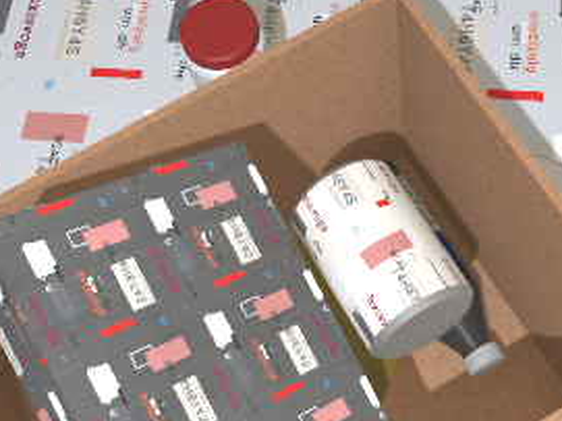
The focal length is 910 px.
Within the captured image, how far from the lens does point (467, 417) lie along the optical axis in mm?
694

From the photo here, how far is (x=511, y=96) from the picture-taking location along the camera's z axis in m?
0.816

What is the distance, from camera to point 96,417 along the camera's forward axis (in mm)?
450

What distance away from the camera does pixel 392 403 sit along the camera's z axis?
2.325 ft

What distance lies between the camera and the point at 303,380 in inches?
19.99

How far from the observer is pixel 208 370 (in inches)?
19.12

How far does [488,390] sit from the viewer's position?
2.300 feet

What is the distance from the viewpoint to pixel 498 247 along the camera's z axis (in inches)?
26.60

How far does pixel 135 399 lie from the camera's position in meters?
0.462
